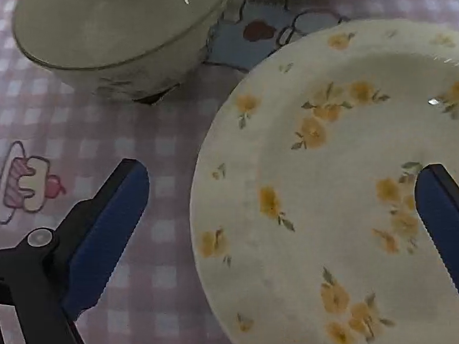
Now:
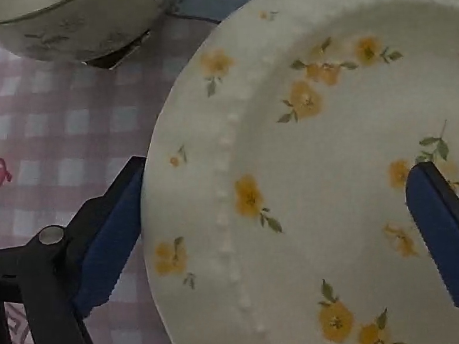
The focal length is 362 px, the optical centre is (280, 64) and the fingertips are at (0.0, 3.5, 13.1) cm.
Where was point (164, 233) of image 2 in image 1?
[209, 225]
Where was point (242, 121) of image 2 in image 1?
[264, 147]
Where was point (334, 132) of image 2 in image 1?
[335, 156]
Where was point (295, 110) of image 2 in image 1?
[304, 139]
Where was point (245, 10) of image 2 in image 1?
[267, 63]
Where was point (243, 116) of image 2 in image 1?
[265, 143]
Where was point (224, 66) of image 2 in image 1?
[251, 106]
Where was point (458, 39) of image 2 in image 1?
[436, 83]
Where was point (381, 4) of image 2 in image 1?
[373, 56]
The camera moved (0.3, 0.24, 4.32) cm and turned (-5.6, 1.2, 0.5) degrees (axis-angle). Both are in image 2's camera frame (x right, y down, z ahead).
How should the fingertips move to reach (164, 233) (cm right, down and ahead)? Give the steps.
Match in image 1: (209, 225)
Lens distortion: noticeable, but triangulation still works here
Without the rotation = (209, 225) rotated by (5.6, -1.2, -0.5) degrees = (205, 185)
Disparity in y = 185 − 233 = -48 px
Pixels from centre = 185 − 64 = 121 px
Depth = (focal length × move down − pixels from centre × move ahead) / disparity = (362 × 0.24 − 121 × 4.32) / (-48) = (86.88 − 522.72) / (-48) = -435.84 / (-48) = 9.1 cm
Right of the camera ≈ -3.3 cm
Down from the camera ≈ 4.8 cm
From the fingertips = (right, down, depth) − fingertips = (-3.3, 4.8, 9.1) − (0.0, 3.5, 13.1) = (-3.3, 1.3, -4.0) cm
Between the fingers? maybe
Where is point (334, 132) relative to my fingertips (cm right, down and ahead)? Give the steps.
Match in image 1: (335, 156)
Lens distortion: too large to triangulate
Depth ≈ 13.7 cm
Right of the camera = (x − centre x) × depth / focal length = (334 − 280) × 13.7 / 362 = 2.0 cm
Down from the camera = (y − centre y) × depth / focal length = (132 − 64) × 13.7 / 362 = 2.6 cm
From the fingertips = (right, down, depth) − fingertips = (2.0, 2.6, 13.7) − (0.0, 3.5, 13.1) = (2.0, -0.9, 0.6) cm
Between the fingers? maybe
